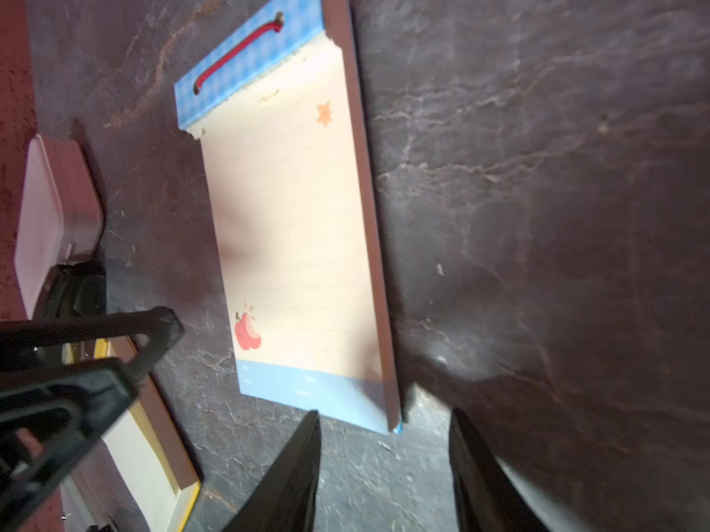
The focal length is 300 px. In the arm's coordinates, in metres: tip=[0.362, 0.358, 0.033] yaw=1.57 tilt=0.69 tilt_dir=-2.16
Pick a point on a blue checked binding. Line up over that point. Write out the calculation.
Blue checked binding: at (274, 45)
Going straight down, the gripper lands at: (400, 412)
Error right in the image ≈ -0.043 m
Error up in the image ≈ 0.118 m
Image right, in the arm's axes = (cos(yaw), sin(yaw)) = (cos(1.57), sin(1.57)) = (0.001, 1.000)
Image up, in the arm's axes = (-sin(yaw), cos(yaw)) = (-1.000, 0.001)
Move = error right × image right + error up × image up = -0.043 × (0.001, 1.000) + 0.118 × (-1.000, 0.001) = (-0.118, -0.043) m
Target = tip + move = (0.362, 0.358) + (-0.118, -0.043) = (0.244, 0.315) m
Length of the move = √((-0.118)² + (-0.043)²) = 0.126 m
Lined up before the move (within 0.02 m)? 0.126 ≥ 0.02, so no
